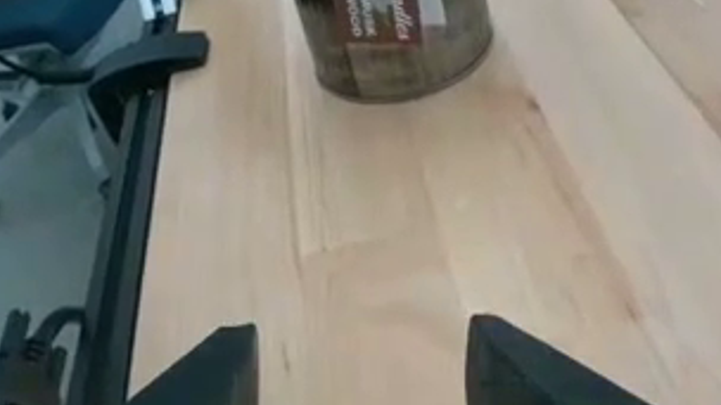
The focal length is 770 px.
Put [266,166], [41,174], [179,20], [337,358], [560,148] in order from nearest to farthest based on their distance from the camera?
[337,358], [560,148], [266,166], [179,20], [41,174]

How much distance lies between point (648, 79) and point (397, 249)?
0.371 feet

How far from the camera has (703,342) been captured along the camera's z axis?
0.201 meters

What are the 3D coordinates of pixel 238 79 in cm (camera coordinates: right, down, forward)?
(-5.7, -5.7, 35.5)

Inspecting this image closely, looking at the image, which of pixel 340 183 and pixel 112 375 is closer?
pixel 112 375

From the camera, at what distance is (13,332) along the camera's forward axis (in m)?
0.201

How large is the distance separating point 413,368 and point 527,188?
3.04 inches

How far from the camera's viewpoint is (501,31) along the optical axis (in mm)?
330

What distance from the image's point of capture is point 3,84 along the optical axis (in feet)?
5.653

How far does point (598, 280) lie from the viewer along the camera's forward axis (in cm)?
22.3

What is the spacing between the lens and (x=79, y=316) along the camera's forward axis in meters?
0.256

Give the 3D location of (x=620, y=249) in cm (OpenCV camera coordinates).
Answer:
(7.5, 1.4, 22.9)

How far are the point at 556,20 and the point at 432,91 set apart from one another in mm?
64

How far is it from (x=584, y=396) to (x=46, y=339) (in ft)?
0.580

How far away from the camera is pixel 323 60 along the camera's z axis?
0.311 m

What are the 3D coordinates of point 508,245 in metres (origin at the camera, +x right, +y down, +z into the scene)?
(0.045, 0.013, 0.241)

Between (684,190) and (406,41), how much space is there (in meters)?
0.109

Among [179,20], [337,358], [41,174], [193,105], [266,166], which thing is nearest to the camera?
[337,358]

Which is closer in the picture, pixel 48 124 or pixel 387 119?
pixel 387 119

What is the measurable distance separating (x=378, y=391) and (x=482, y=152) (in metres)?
0.102

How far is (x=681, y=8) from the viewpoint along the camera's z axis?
0.311 m

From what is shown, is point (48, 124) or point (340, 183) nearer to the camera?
point (340, 183)

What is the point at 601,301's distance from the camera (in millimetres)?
217
